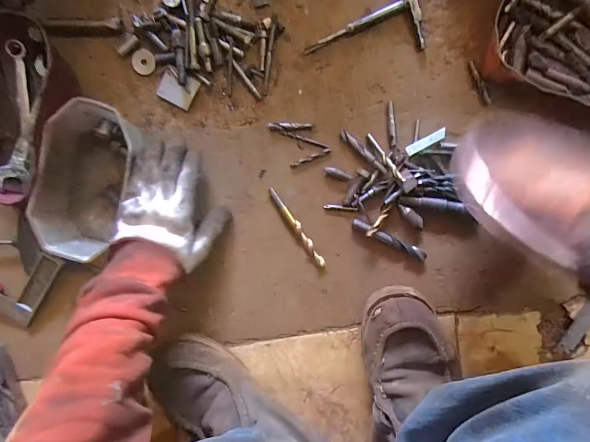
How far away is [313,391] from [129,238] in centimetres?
32.8

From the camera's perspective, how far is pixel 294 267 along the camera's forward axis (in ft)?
1.527

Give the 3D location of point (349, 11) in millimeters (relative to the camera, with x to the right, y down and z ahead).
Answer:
(68, -260, 421)

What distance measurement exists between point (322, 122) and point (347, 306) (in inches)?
9.97

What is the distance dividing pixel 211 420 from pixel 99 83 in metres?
0.453

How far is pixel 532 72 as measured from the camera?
16.49 inches

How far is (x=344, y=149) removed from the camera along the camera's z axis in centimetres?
45.3

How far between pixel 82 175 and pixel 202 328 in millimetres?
262

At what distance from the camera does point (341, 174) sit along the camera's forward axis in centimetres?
44.9

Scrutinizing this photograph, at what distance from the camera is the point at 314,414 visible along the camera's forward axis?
0.487m

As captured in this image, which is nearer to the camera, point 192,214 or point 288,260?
point 192,214

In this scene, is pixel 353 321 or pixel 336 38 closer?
pixel 336 38

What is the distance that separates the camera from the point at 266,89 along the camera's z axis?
44.4cm

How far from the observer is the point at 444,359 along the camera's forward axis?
1.364ft

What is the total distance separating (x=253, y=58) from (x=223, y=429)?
0.462 meters

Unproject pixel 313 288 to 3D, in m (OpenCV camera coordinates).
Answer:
(0.026, 0.093, 0.466)

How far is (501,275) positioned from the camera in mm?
452

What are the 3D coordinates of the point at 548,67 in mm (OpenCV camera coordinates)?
(307, -186, 414)

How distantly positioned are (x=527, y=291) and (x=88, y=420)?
50.8cm

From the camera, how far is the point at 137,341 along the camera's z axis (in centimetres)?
31.3
